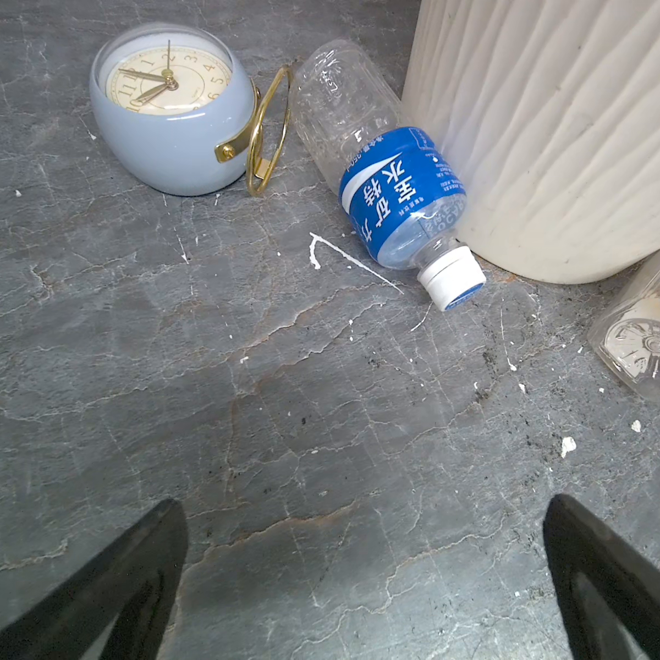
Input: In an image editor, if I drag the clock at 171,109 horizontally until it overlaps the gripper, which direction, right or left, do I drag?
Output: Right.
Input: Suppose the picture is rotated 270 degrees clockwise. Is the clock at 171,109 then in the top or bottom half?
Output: Bottom.
